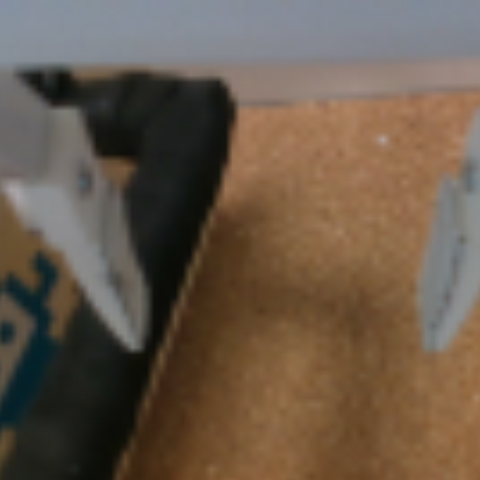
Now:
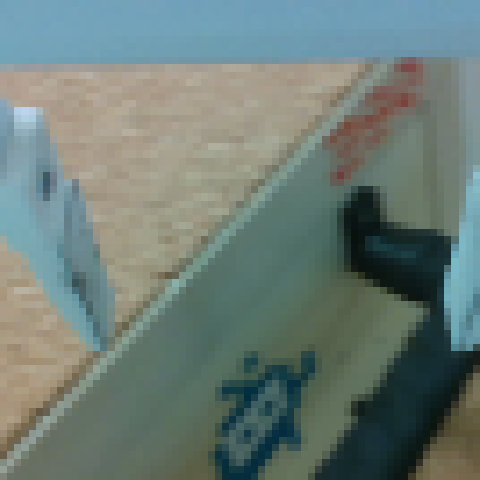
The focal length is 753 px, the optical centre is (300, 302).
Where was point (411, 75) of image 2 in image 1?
out of view
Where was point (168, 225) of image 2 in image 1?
out of view
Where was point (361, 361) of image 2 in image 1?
out of view
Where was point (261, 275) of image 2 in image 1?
out of view
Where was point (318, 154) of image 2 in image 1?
out of view
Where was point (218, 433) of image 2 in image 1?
out of view
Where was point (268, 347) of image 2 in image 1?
out of view
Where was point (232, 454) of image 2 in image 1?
out of view
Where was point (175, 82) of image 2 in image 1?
out of view
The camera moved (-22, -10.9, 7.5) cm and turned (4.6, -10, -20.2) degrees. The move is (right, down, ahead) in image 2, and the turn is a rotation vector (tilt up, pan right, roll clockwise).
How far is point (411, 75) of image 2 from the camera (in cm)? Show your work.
In image 1: out of view, so can't triangulate
Estimated depth: about 33.9 cm
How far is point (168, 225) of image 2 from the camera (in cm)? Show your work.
In image 1: out of view, so can't triangulate
Estimated depth: about 27.0 cm
